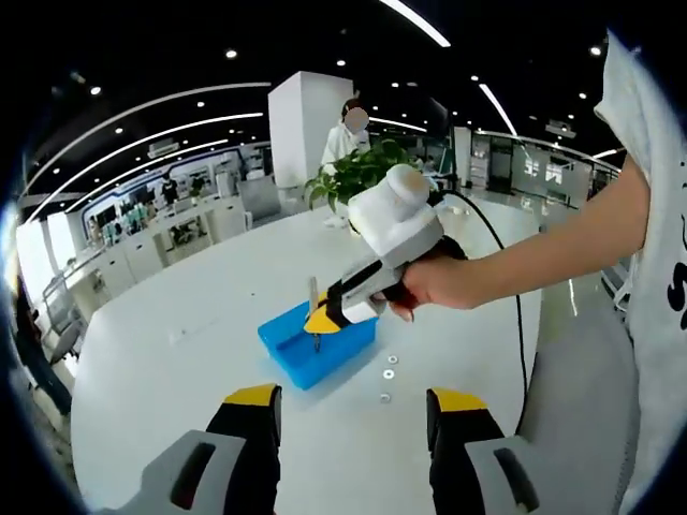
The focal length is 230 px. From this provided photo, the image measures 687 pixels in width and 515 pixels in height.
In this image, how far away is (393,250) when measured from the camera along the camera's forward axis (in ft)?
0.61

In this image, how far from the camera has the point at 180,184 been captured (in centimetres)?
341.4

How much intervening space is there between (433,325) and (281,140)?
11.590ft

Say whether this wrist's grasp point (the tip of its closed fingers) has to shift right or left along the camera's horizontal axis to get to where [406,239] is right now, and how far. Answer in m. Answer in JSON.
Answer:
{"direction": "right", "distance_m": 0.037}

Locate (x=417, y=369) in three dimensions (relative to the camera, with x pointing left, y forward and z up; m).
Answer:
(-0.092, 0.321, -0.141)

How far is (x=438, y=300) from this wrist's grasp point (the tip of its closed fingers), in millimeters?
133

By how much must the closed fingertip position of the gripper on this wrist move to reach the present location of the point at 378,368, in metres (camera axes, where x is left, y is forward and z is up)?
(-0.029, 0.215, -0.081)

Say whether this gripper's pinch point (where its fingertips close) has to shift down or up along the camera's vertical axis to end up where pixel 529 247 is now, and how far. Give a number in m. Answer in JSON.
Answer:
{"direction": "up", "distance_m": 0.089}

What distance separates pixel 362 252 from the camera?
0.70m

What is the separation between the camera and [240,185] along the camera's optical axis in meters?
2.15

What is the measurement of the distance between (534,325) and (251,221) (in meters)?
2.38

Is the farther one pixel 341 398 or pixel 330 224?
pixel 330 224

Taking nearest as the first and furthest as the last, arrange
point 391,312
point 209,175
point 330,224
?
1. point 391,312
2. point 330,224
3. point 209,175

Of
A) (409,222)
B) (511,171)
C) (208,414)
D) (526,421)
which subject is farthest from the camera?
(511,171)

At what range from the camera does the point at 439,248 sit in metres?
0.22

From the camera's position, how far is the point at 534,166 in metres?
3.84

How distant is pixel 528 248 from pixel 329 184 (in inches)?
25.71

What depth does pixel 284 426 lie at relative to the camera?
247mm

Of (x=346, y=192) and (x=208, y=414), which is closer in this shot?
(x=208, y=414)

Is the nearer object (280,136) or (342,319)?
(342,319)

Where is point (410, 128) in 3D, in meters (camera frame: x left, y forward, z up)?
(-1.277, 4.459, 3.578)

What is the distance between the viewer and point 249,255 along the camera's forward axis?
0.74m

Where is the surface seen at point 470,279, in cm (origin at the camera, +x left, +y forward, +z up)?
(-10.8, 19.7, -0.1)

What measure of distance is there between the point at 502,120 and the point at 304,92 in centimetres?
462.9

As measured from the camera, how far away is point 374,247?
191mm

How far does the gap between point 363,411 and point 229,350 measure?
0.27 metres

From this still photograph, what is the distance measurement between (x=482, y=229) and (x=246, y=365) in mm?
964
